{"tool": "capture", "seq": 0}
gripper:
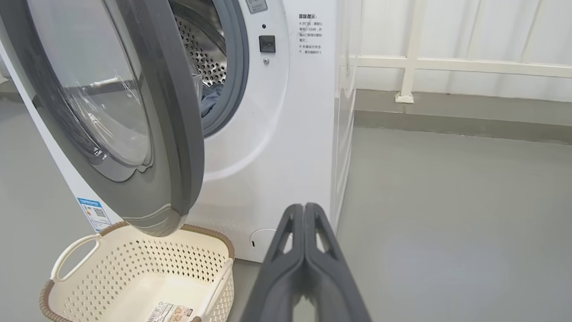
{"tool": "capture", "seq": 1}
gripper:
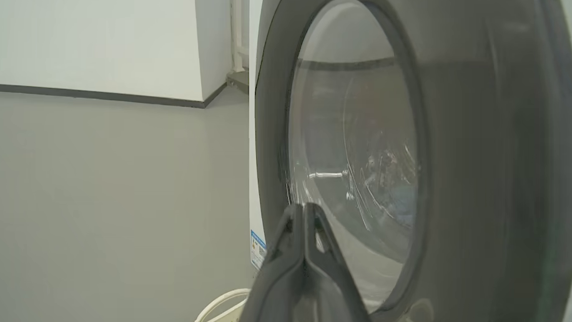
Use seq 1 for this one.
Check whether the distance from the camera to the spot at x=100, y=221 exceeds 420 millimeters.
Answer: yes
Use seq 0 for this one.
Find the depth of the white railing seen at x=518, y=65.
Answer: Depth: 957 millimeters.
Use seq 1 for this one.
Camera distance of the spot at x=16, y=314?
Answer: It's roughly 587 millimeters from the lens.
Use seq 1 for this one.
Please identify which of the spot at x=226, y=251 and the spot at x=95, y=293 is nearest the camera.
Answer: The spot at x=95, y=293 sits closer.
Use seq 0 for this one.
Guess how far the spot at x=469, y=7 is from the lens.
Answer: Close to 929 millimeters.
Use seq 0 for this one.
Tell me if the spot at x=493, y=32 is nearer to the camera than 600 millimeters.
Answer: no
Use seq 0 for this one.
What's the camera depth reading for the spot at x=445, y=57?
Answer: Its depth is about 1025 millimeters.
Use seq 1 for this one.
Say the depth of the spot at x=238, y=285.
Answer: Maybe 675 millimeters.
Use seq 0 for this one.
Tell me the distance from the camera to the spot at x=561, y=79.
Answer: About 1019 millimeters.
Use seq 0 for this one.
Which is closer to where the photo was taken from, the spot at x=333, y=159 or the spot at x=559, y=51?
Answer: The spot at x=333, y=159, I think.
